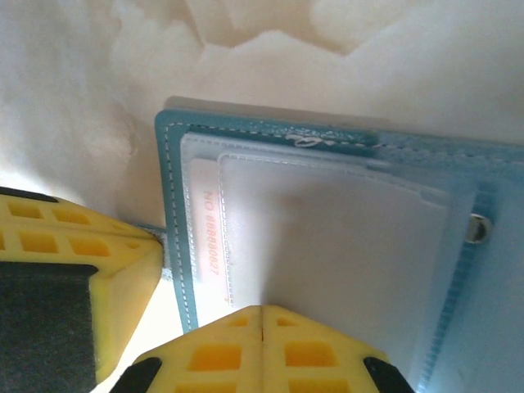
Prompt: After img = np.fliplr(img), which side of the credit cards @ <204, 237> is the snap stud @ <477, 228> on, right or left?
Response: Left

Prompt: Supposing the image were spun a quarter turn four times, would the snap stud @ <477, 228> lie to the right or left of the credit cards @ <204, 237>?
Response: Right

